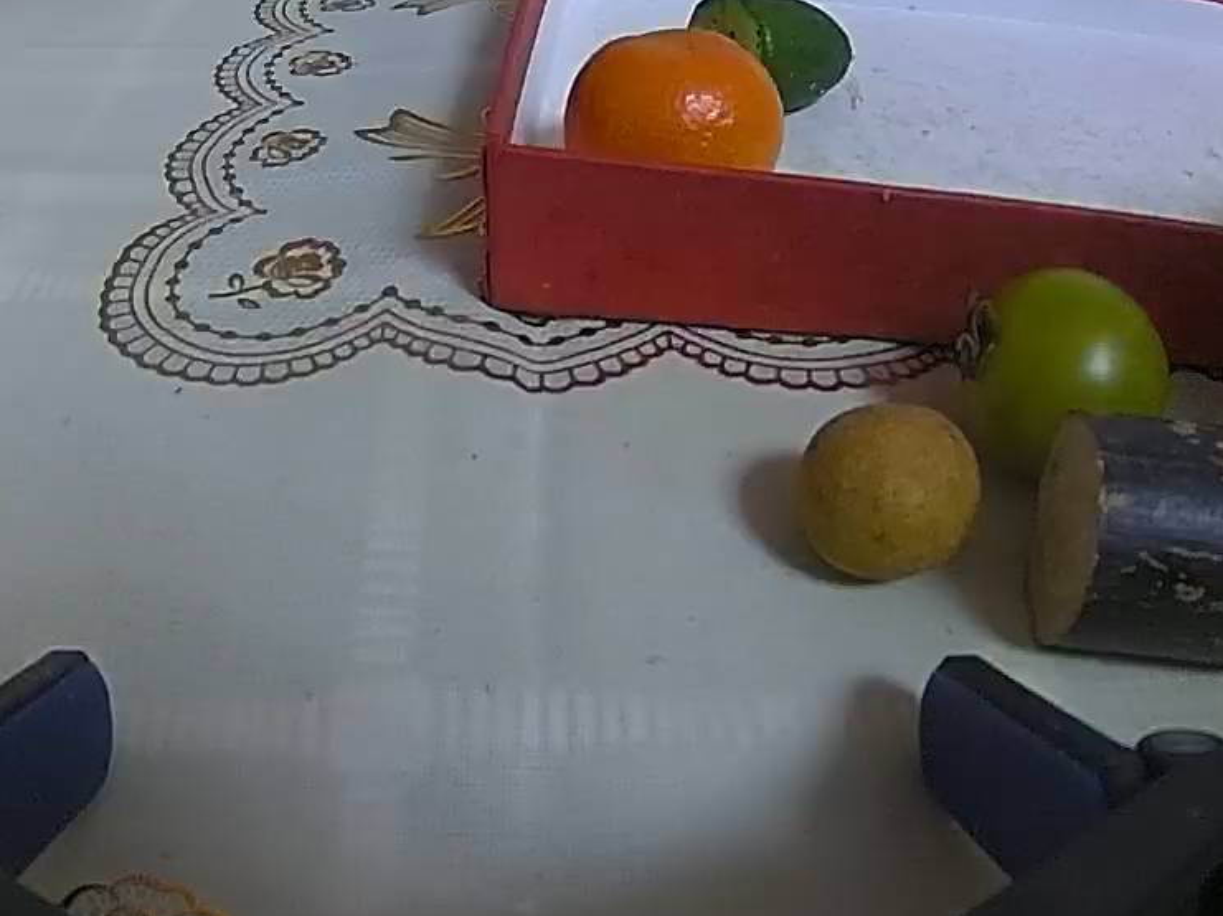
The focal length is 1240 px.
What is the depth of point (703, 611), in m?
0.168
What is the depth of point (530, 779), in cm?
14.5
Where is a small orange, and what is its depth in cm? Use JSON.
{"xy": [677, 96], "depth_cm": 22.9}
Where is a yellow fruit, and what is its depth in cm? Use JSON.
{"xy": [887, 476], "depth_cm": 16.1}
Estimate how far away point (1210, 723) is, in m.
0.148
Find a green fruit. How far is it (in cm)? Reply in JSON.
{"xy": [1062, 342], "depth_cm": 17.6}
